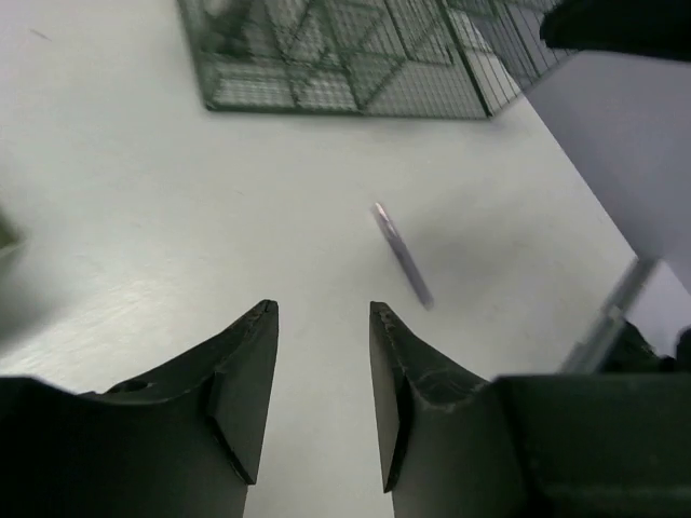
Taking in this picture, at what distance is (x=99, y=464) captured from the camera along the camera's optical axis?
0.047m

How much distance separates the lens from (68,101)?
0.330 meters

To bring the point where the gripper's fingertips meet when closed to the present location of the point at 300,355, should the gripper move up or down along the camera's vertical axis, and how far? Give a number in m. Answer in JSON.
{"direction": "down", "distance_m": 0.059}

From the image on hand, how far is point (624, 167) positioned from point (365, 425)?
0.598 m

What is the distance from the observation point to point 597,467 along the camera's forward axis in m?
0.030

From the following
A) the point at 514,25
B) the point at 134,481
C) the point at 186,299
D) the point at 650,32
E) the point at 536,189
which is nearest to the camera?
the point at 134,481

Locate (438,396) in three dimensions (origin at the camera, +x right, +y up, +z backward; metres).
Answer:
(0.016, -0.022, -0.068)

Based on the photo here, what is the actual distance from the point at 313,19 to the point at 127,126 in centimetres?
26.9

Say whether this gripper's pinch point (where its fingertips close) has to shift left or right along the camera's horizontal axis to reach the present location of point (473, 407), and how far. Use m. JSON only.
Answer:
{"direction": "right", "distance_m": 0.019}

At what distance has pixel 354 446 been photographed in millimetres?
345

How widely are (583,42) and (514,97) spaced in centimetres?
44.0

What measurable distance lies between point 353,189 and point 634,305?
0.458 meters

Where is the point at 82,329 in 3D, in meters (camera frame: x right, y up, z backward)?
(-0.172, -0.045, -0.284)

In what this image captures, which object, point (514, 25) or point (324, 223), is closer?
point (324, 223)

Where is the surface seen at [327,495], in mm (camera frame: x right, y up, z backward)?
(-8, -178, -322)

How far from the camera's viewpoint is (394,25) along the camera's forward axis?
0.558m

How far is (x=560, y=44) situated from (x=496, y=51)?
562 mm

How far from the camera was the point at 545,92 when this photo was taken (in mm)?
682

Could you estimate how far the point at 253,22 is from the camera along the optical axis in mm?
396

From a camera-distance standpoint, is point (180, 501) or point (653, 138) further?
point (653, 138)

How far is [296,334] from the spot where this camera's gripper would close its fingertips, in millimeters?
211

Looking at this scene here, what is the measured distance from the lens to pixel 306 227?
1.292 ft

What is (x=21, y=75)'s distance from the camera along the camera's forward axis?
1.051 ft

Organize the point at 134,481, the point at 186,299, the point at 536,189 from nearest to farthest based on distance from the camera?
the point at 134,481 → the point at 186,299 → the point at 536,189

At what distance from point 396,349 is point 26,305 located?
0.280m

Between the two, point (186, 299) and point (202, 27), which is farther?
point (202, 27)

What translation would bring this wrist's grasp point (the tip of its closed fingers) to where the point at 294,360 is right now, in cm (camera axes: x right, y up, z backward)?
(-3.0, -6.3, -19.6)
